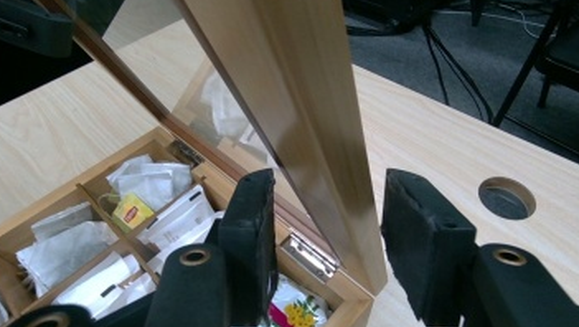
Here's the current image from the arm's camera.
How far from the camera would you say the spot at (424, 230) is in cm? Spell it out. Seven centimetres.
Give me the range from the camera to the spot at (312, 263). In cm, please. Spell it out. Twenty-two centimetres.
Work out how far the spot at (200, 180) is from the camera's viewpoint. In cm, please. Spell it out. Twenty-eight centimetres.
